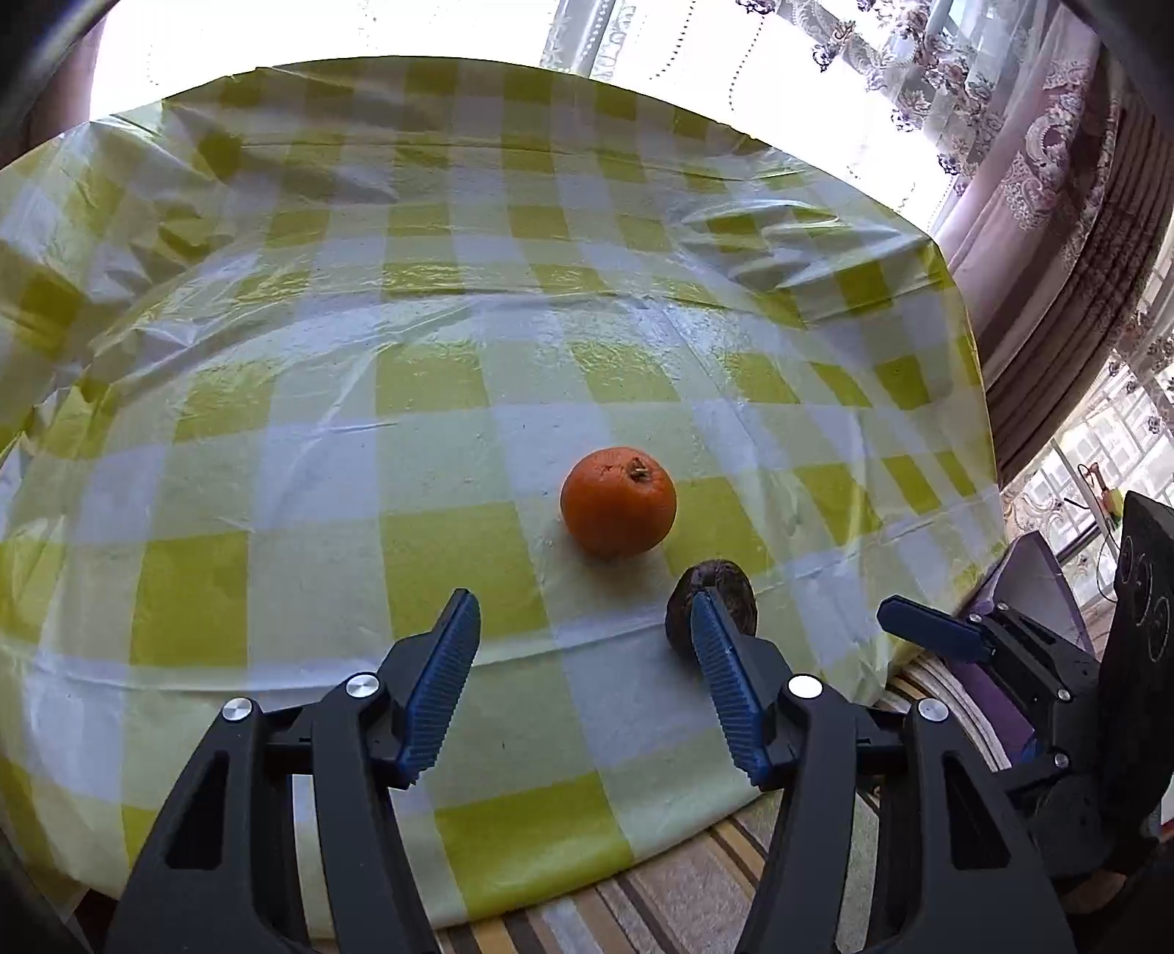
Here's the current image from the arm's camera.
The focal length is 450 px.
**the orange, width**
Probably around 44 millimetres.

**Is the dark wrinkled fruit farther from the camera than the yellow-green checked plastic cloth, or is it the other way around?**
I think the yellow-green checked plastic cloth.

